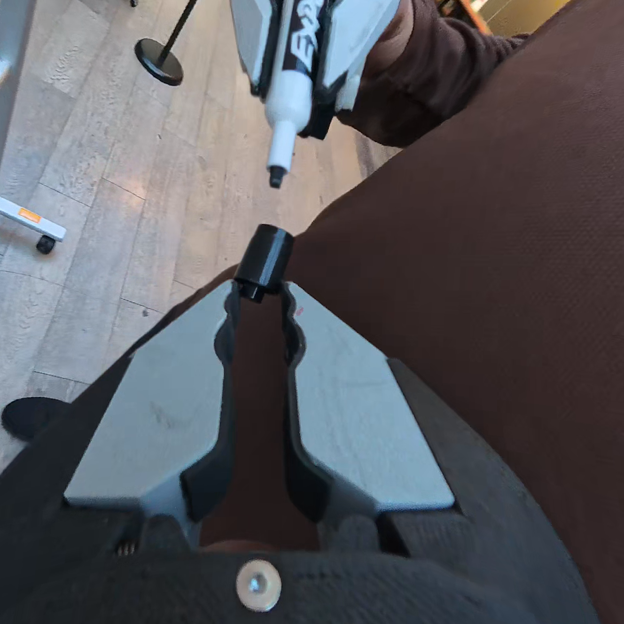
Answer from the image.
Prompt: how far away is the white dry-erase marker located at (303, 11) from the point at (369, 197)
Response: 131 mm.

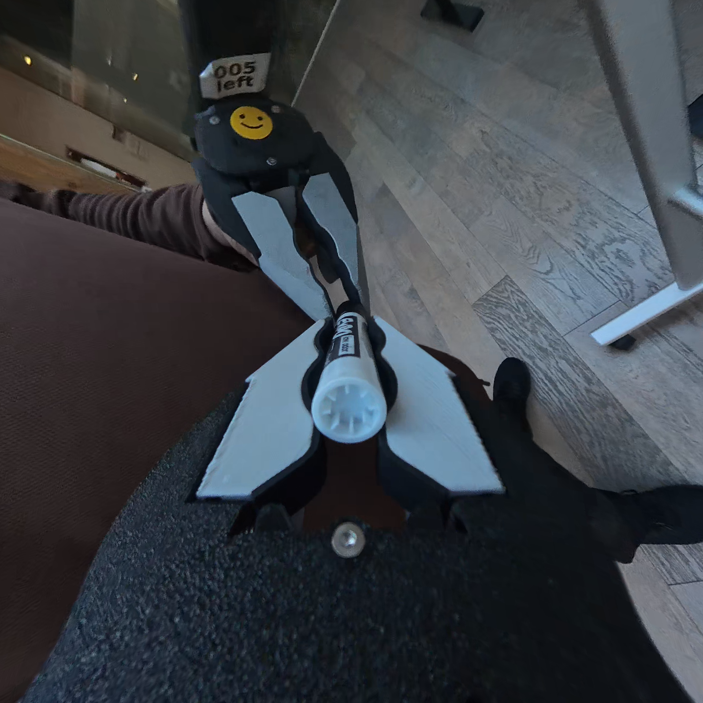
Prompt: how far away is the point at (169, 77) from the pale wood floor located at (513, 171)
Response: 3689 mm.

